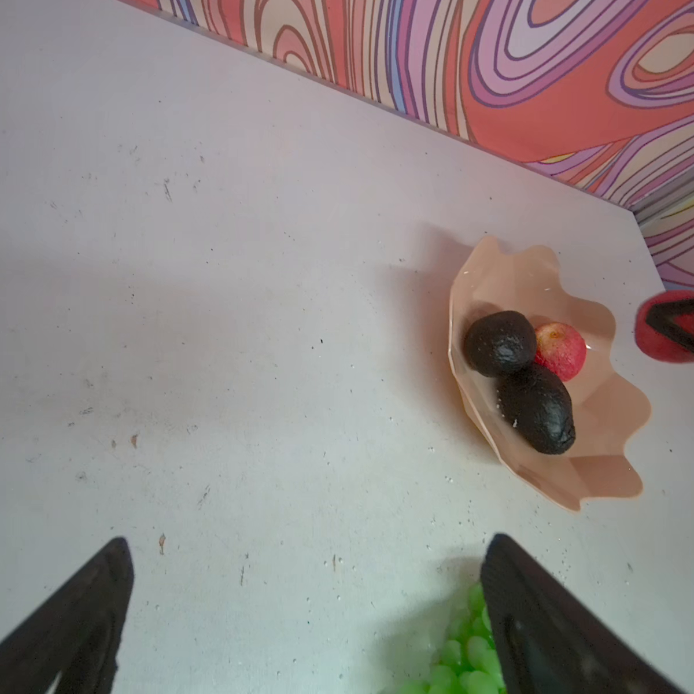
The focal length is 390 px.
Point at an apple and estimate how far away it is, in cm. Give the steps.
Pixel: (560, 350)
Edge pixels: (545, 366), (573, 327)
Span in the image = √((573 - 545)² + (366 - 327)²) = 48 px
True span ≈ 4.6 cm
Distance = focal length × true span / span in the image = 390 × 4.6 / 48 = 37.4 cm
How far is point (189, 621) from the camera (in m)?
0.24
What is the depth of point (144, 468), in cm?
25.7
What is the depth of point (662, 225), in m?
0.73
